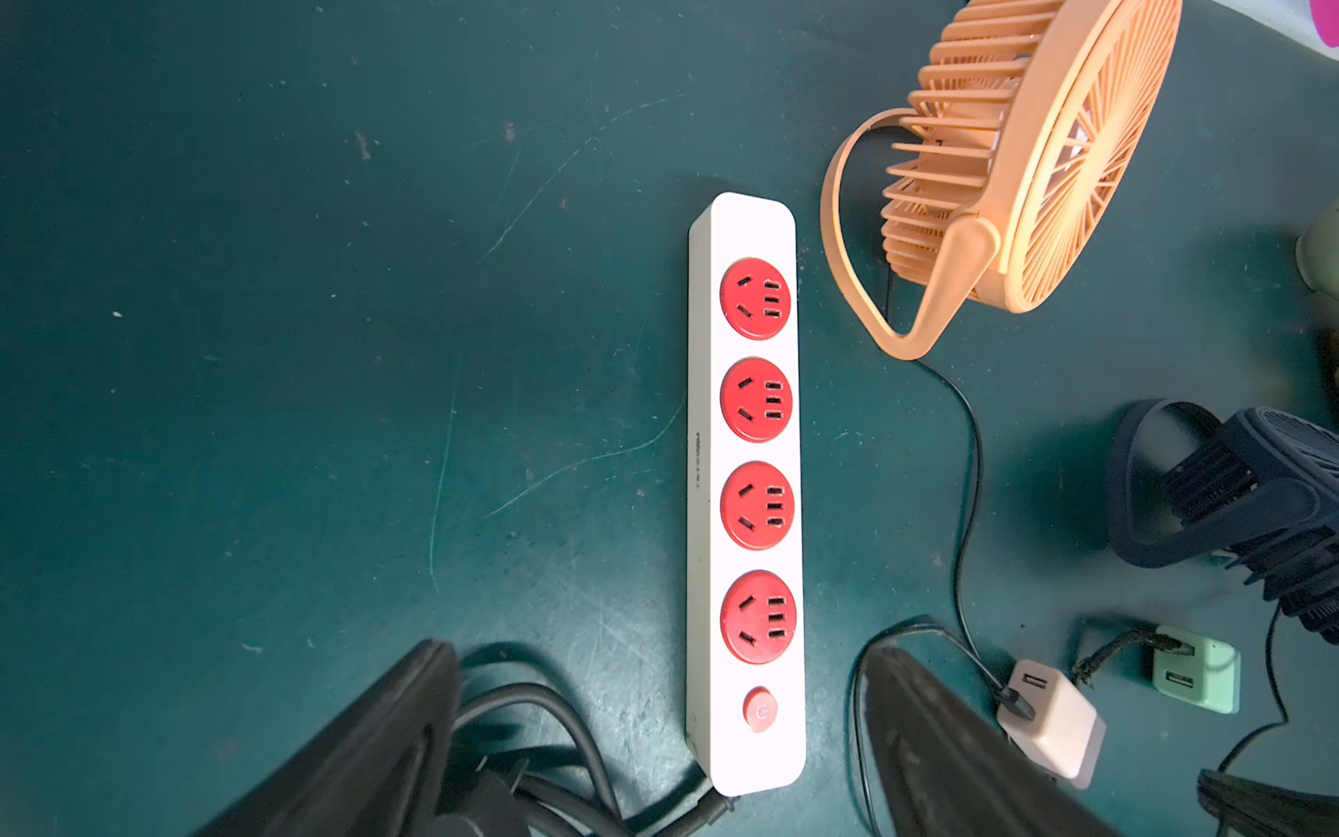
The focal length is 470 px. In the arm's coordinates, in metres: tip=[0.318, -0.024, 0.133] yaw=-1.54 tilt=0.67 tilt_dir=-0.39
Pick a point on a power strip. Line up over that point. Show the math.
Power strip: at (746, 568)
Going straight down, the gripper lands at: (581, 564)
Error right in the picture ≈ 0.065 m
Error up in the picture ≈ 0.000 m
Picture right, in the arm's axes = (cos(yaw), sin(yaw)) = (cos(-1.54), sin(-1.54)) = (0.031, -1.000)
Picture up, in the arm's axes = (-sin(yaw), cos(yaw)) = (1.000, 0.031)
Move = error right * picture right + error up * picture up = 0.065 * (0.031, -1.000) + 0.000 * (1.000, 0.031) = (0.002, -0.065) m
Target = tip + move = (0.318, -0.024) + (0.002, -0.065) = (0.320, -0.089) m
Distance to move = sqrt(0.002^2 + (-0.065)^2) = 0.065 m
Lined up before moving (within 0.02 m)? 0.065 >= 0.02, so no
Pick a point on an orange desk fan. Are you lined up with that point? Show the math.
Orange desk fan: at (1034, 100)
Going straight down, the gripper lands at: (581, 564)
Error right in the picture ≈ 0.142 m
Error up in the picture ≈ 0.160 m
Picture right, in the arm's axes = (cos(yaw), sin(yaw)) = (cos(-1.54), sin(-1.54)) = (0.031, -1.000)
Picture up, in the arm's axes = (-sin(yaw), cos(yaw)) = (1.000, 0.031)
Move = error right * picture right + error up * picture up = 0.142 * (0.031, -1.000) + 0.160 * (1.000, 0.031) = (0.164, -0.137) m
Target = tip + move = (0.318, -0.024) + (0.164, -0.137) = (0.482, -0.161) m
Distance to move = sqrt(0.164^2 + (-0.137)^2) = 0.214 m
Lined up (within 0.02 m)? 0.214 >= 0.02, so no
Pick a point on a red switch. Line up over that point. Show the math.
Red switch: at (760, 704)
Going straight down, the gripper lands at: (581, 564)
Error right in the picture ≈ 0.069 m
Error up in the picture ≈ -0.051 m
Picture right, in the arm's axes = (cos(yaw), sin(yaw)) = (cos(-1.54), sin(-1.54)) = (0.031, -1.000)
Picture up, in the arm's axes = (-sin(yaw), cos(yaw)) = (1.000, 0.031)
Move = error right * picture right + error up * picture up = 0.069 * (0.031, -1.000) + (-0.051) * (1.000, 0.031) = (-0.049, -0.071) m
Target = tip + move = (0.318, -0.024) + (-0.049, -0.071) = (0.269, -0.095) m
Distance to move = sqrt((-0.049)^2 + (-0.071)^2) = 0.086 m
Lined up before moving (within 0.02 m)? 0.086 >= 0.02, so no
